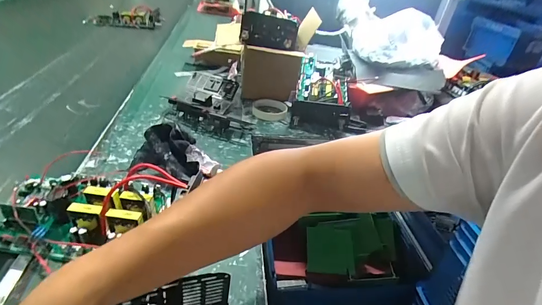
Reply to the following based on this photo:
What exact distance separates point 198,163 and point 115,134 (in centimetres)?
20.2

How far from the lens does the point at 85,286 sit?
0.19 meters

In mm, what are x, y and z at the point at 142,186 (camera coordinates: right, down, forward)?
(-187, 49, 441)

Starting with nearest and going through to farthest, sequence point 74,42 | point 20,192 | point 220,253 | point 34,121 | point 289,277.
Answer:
1. point 220,253
2. point 20,192
3. point 34,121
4. point 289,277
5. point 74,42

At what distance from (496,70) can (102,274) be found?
9.214ft

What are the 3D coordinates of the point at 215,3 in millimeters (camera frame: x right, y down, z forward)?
(-327, -869, 1766)

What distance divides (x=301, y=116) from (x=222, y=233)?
0.47 m

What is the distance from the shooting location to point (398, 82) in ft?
2.64

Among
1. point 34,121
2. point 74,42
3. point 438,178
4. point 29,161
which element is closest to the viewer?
point 438,178

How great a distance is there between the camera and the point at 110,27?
1.20 meters

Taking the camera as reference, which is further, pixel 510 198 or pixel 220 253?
pixel 220 253

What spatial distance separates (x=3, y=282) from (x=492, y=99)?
49.7 cm

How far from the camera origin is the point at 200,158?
51.9 centimetres

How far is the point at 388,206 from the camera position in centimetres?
29.3

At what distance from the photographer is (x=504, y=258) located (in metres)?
0.21

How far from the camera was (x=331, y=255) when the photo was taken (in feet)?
3.45

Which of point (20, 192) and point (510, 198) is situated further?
point (20, 192)

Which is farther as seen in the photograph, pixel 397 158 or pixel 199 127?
pixel 199 127

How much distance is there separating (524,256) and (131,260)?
26.1cm

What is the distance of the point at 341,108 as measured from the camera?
2.153 ft

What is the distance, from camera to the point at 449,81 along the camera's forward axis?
2.794 ft

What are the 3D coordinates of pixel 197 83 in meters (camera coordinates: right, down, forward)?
(-0.194, -0.183, 0.799)

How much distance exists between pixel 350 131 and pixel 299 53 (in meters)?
0.23
